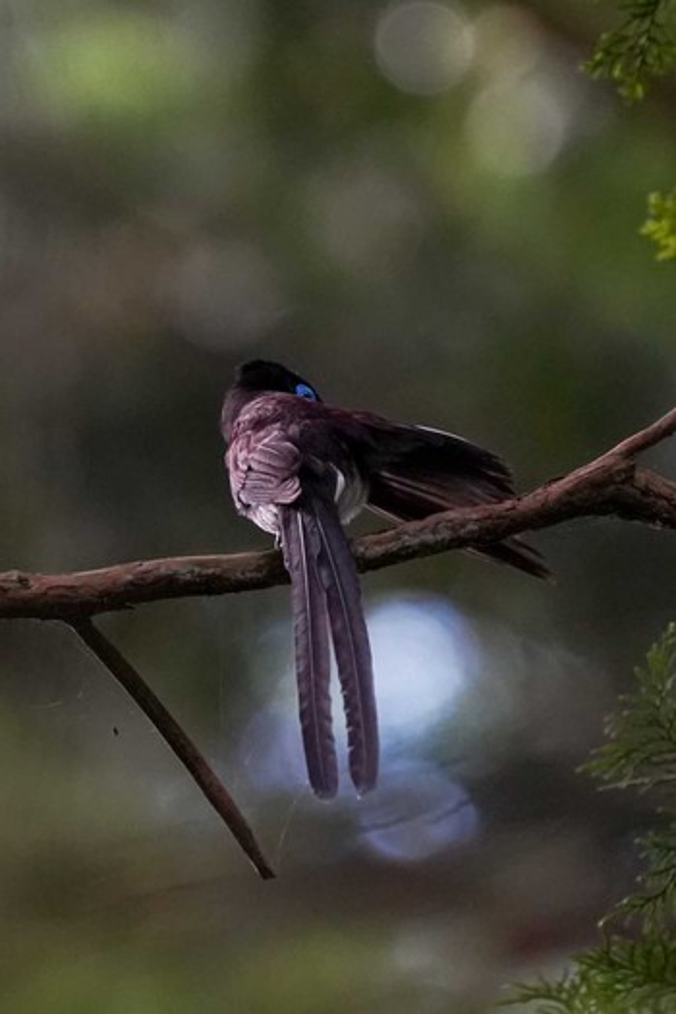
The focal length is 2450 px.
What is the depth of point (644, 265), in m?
1.337
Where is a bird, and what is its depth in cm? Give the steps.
Position in the image: (309, 518)
Endpoints: (309, 383), (360, 792)
Span in pixels = sqrt((360 - 309)^2 + (792 - 383)^2) = 412 px
Physical span ≈ 18.0 cm
Distance from the camera = focal length * physical span / span in pixels = 2450 * 18.0 / 412 = 107.0 cm
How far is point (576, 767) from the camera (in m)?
1.168
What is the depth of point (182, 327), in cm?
141.4
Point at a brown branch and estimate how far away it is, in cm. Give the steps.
Position in the image: (174, 740)
Endpoints: (84, 619), (273, 875)
Span in pixels = sqrt((273 - 84)^2 + (875 - 619)^2) = 318 px
Physical span ≈ 12.8 cm
Distance from the camera = focal length * physical span / span in pixels = 2450 * 12.8 / 318 = 98.6 cm
